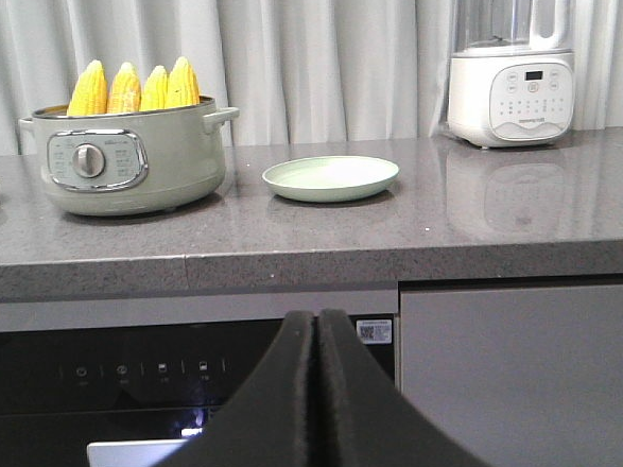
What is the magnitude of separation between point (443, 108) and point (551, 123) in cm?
24.4

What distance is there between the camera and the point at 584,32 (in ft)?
3.435

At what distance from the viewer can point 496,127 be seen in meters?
0.919

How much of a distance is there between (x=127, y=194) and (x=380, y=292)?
323 mm

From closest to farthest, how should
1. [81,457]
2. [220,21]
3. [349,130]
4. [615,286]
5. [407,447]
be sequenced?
1. [407,447]
2. [615,286]
3. [81,457]
4. [220,21]
5. [349,130]

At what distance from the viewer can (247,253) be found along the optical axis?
0.553 meters

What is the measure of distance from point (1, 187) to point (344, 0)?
0.718 metres

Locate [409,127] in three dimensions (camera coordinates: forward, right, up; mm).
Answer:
(1133, 212, 229)

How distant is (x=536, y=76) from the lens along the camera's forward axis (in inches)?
35.06

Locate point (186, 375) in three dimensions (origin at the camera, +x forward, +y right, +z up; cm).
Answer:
(61.9, -14.4, -16.3)

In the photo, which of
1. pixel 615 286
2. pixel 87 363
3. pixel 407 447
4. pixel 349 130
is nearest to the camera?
pixel 407 447

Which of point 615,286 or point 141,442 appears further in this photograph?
point 141,442

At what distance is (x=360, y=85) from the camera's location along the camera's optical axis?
111.7cm

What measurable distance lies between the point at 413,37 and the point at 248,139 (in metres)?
0.405

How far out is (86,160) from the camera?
24.29 inches

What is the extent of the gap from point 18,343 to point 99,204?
179 millimetres

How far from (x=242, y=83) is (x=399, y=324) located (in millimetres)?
720

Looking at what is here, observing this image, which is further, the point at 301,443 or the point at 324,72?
the point at 324,72

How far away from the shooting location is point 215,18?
1.058 meters

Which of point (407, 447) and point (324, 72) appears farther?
point (324, 72)

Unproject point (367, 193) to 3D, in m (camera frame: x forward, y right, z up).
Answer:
(0.688, 0.074, 0.052)

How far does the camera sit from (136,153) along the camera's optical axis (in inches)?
24.77

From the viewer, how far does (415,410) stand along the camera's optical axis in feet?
0.258
